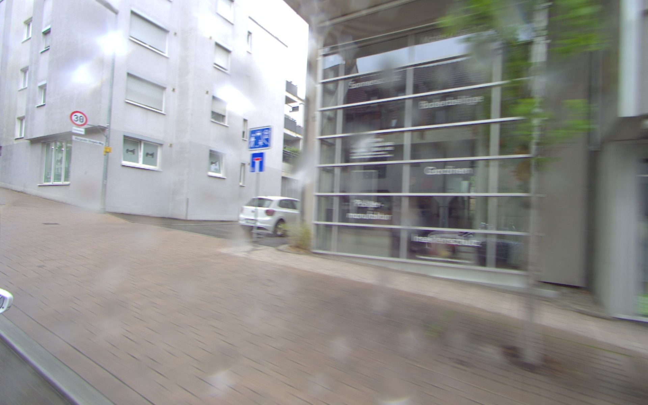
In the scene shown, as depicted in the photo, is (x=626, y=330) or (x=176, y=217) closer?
(x=626, y=330)

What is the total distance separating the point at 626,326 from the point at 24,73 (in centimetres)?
2814

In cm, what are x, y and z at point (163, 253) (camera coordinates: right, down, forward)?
(-354, 87, 728)

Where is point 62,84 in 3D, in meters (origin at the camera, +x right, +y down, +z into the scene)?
(-12.44, -5.80, 15.77)

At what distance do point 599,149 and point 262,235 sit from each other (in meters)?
10.2

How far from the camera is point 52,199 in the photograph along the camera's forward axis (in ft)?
54.2

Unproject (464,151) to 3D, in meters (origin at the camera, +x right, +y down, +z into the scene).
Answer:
(4.38, -1.84, 10.51)

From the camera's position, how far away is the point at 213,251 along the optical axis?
312 inches

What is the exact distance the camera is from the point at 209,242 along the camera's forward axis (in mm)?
9275

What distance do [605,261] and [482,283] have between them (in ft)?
6.52

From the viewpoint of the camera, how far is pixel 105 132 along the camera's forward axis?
558 inches

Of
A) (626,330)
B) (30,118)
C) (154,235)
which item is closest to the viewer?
(626,330)

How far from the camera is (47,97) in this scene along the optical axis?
1662 centimetres

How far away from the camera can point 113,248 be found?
7283 millimetres

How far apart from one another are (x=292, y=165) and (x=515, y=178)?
62.1 ft

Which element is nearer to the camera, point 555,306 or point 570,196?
point 555,306

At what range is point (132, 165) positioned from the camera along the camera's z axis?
15.3m

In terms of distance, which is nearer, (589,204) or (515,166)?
(589,204)

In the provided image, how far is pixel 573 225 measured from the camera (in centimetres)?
664

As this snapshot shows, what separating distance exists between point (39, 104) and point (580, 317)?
76.6 ft

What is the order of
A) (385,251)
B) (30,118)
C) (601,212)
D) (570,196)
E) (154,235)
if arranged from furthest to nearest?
(30,118) → (154,235) → (385,251) → (570,196) → (601,212)

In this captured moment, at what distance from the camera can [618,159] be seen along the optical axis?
5.37 metres

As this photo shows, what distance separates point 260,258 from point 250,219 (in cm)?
474
